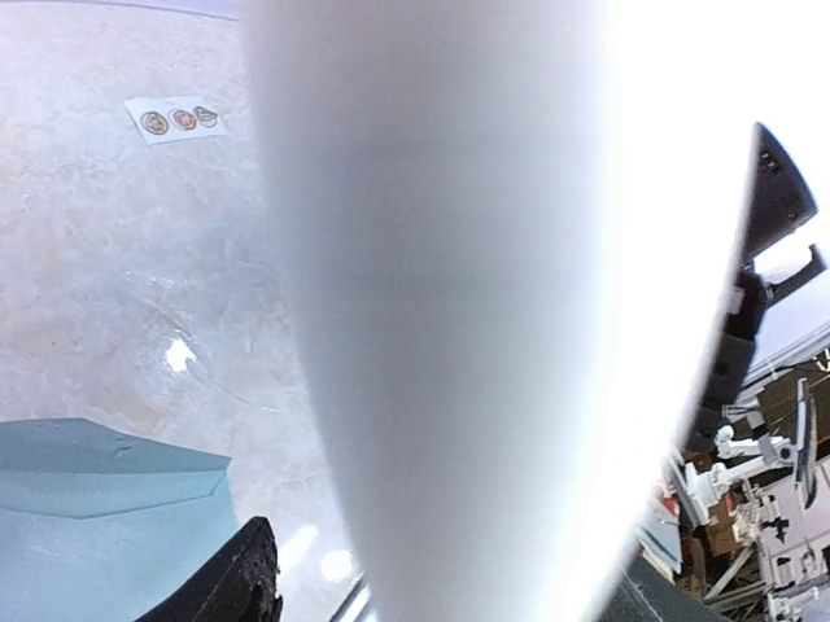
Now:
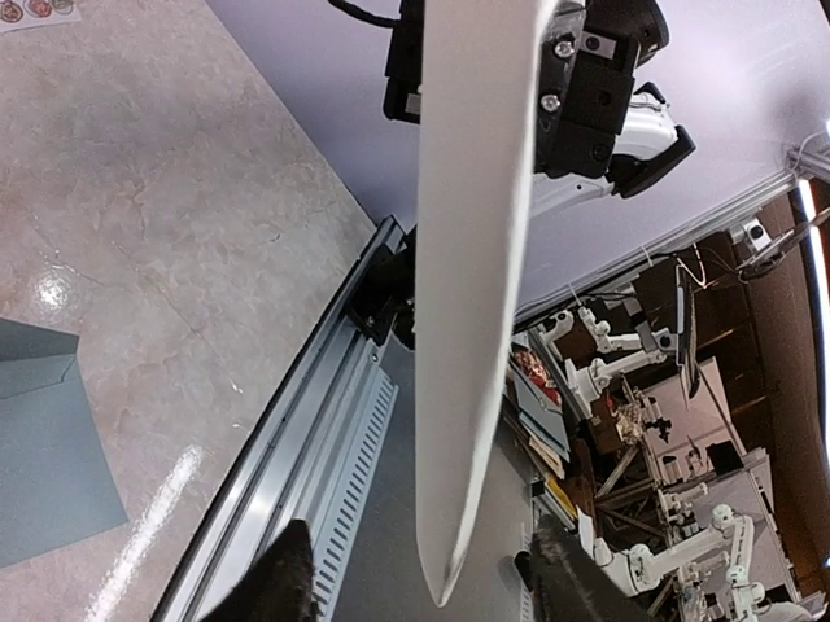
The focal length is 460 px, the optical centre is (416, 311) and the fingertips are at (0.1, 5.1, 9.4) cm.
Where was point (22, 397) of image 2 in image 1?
[174, 506]
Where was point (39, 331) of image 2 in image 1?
[197, 454]
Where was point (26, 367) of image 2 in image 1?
[179, 479]
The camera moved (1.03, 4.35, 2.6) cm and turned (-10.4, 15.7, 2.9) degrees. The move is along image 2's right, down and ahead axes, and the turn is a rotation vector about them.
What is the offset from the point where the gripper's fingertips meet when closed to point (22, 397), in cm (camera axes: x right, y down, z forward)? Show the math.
In image 1: (174, 506)
Lens distortion: too large to triangulate
Depth ≈ 19.3 cm
Right of the camera ≈ -22.8 cm
Down from the camera ≈ 4.9 cm
From the fingertips = (right, down, depth) − fingertips = (-22.8, 4.9, 19.3) − (0.1, 5.1, 9.4) = (-22.9, -0.2, 9.9) cm
If I closed now, would that point be between the fingertips? no
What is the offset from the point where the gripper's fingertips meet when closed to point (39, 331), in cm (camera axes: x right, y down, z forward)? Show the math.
In image 1: (197, 454)
Lens distortion: too large to triangulate
Depth ≈ 20.1 cm
Right of the camera ≈ -21.6 cm
Down from the camera ≈ 1.1 cm
From the fingertips = (right, down, depth) − fingertips = (-21.6, 1.1, 20.1) − (0.1, 5.1, 9.4) = (-21.7, -4.0, 10.7) cm
If I closed now, would that point be between the fingertips? no
